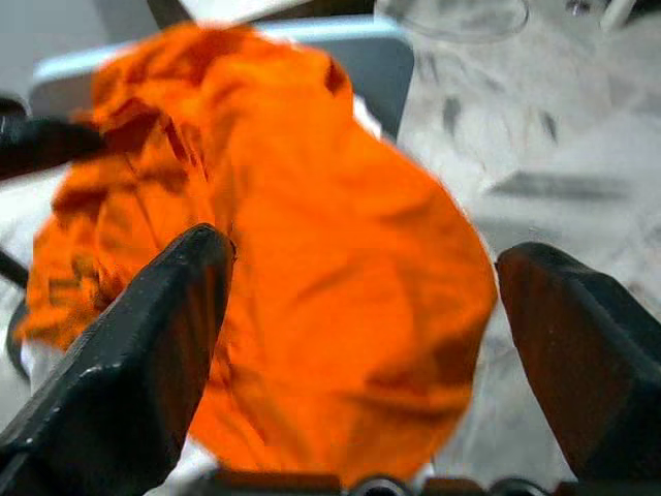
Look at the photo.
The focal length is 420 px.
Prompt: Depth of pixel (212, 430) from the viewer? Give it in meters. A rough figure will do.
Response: 0.25 meters from the camera.

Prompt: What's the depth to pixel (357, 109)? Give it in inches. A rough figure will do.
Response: Approximately 14 inches.

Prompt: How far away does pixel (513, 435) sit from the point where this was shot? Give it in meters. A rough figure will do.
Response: It's about 0.80 meters away.

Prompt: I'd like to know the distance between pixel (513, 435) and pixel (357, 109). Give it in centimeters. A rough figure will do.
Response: 73 centimeters

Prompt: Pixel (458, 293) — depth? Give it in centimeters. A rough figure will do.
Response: Estimated at 27 centimeters.

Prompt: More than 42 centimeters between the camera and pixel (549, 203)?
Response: yep

